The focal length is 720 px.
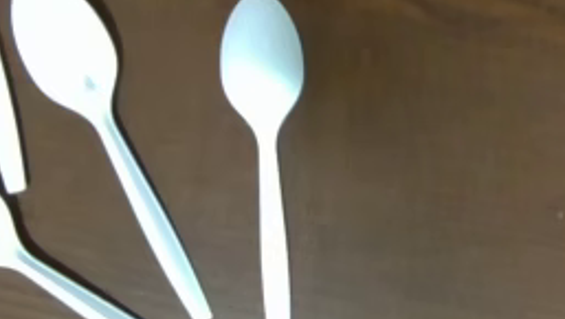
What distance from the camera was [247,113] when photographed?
331 millimetres

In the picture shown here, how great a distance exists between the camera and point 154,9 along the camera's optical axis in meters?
0.340

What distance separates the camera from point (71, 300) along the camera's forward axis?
1.077ft

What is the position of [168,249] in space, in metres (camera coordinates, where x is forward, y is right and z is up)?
(0.330, -0.049, -0.040)

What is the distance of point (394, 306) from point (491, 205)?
0.065 meters

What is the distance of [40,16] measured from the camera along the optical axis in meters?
0.334

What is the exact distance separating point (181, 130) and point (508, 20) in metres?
0.162

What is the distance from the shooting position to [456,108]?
1.079 ft

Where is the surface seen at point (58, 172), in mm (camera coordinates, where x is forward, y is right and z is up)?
(336, -98, -6)

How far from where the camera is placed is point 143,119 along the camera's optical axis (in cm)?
33.6

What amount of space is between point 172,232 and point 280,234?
4.8 cm

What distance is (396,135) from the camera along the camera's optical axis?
0.329 m

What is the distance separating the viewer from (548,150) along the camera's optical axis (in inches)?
12.80

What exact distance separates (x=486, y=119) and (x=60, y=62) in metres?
0.195

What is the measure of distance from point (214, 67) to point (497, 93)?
133 mm

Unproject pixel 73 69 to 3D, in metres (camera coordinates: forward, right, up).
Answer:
(0.335, -0.091, 0.040)

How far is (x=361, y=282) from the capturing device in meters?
0.324

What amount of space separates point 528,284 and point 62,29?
0.788 ft
